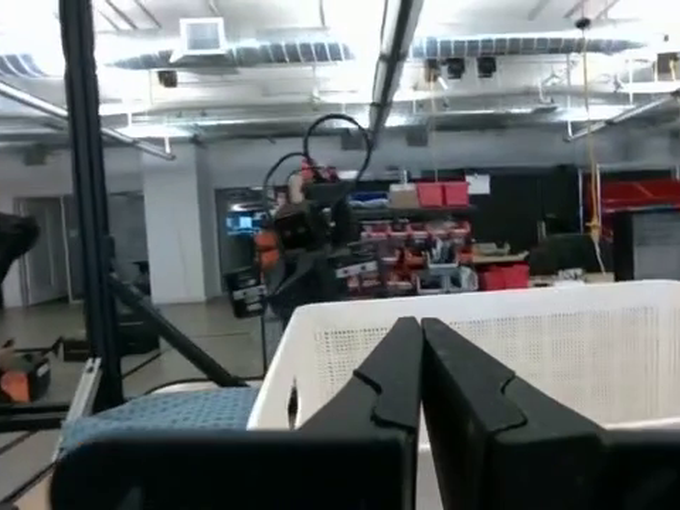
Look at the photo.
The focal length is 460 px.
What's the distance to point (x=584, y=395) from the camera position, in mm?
That's 421 millimetres.
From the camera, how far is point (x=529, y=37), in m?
Somewhere near 3.62 metres.
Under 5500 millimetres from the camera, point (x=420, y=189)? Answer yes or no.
Yes.
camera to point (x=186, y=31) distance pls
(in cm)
352 centimetres, roughly.
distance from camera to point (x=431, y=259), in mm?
The depth is 2309 millimetres.
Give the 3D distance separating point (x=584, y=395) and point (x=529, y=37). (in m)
Around 3.95 metres, point to point.
